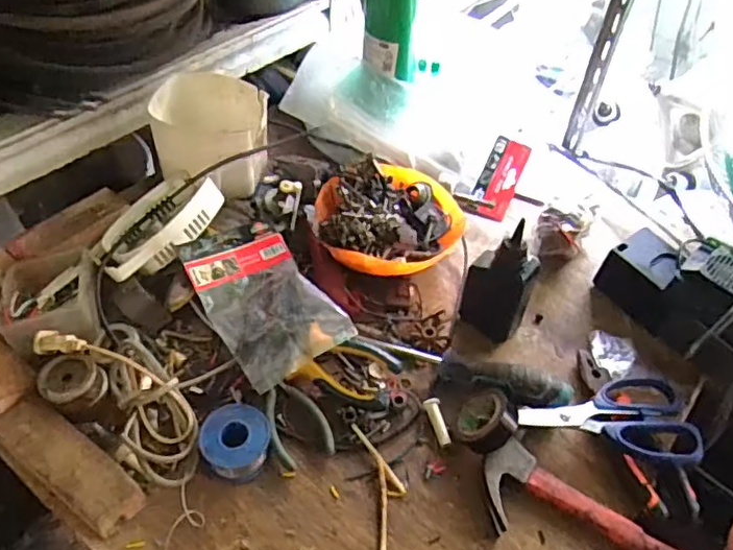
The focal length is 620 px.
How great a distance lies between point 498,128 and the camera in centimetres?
79.3

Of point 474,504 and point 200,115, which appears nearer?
point 474,504

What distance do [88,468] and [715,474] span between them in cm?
68.3

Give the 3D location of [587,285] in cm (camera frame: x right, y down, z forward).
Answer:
(23.0, 1.1, 64.9)

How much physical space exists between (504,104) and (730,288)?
419 mm

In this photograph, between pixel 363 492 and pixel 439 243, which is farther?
pixel 439 243

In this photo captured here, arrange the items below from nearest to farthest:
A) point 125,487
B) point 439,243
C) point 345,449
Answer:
point 125,487, point 345,449, point 439,243

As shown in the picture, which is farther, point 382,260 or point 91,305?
point 382,260

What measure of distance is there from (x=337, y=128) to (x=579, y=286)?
31.3 cm

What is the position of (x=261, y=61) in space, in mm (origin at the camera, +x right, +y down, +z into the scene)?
(-134, -273, 795)

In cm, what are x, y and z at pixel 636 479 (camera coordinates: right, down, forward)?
(21.7, 16.5, 50.1)

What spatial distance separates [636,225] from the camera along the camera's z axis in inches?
27.06

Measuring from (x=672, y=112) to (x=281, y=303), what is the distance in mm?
624

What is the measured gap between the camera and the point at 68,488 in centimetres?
45.1

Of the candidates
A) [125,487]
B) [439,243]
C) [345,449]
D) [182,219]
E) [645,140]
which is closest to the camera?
[125,487]

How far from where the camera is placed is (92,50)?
2.093 feet

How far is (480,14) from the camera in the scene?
3.219 ft

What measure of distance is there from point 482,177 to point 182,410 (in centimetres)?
42.3

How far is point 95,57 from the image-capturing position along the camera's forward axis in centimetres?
64.4

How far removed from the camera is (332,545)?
1.541ft

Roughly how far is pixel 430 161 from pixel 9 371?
0.462 metres

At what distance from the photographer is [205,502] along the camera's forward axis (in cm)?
48.6

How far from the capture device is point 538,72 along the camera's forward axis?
103.1 centimetres
